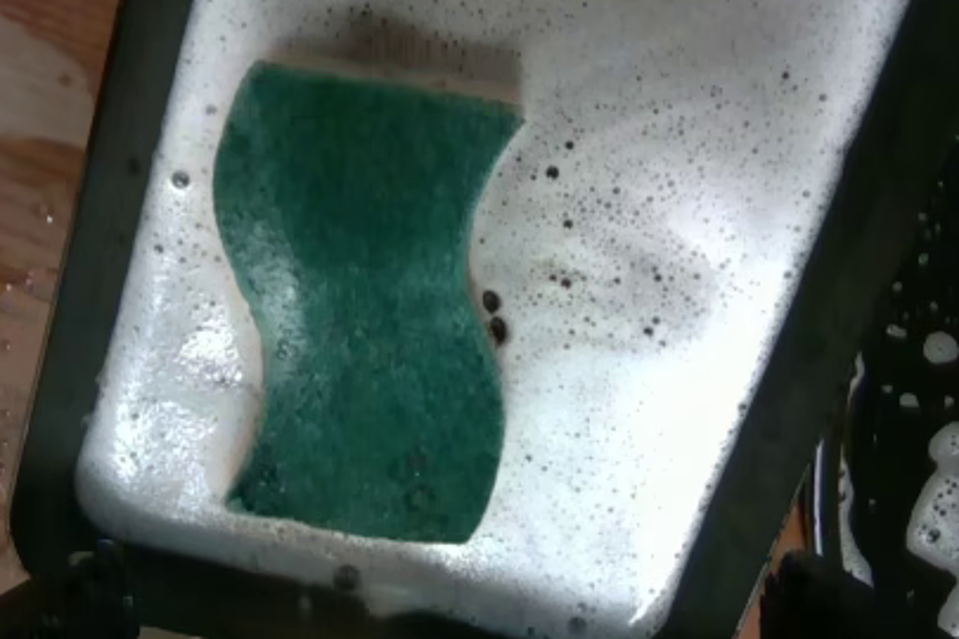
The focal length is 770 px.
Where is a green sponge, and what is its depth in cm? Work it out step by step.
Pixel: (354, 164)
Edge pixels: (346, 530), (370, 81)
Apparent size = sqrt((370 - 346)**2 + (530 - 81)**2) = 450 px
Real size ~ 11.2 cm
Distance from the camera = focal length * real size / apparent size = 770 * 11.2 / 450 = 19.2 cm
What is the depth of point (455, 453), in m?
0.198
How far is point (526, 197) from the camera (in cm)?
20.7
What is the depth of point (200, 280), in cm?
20.4
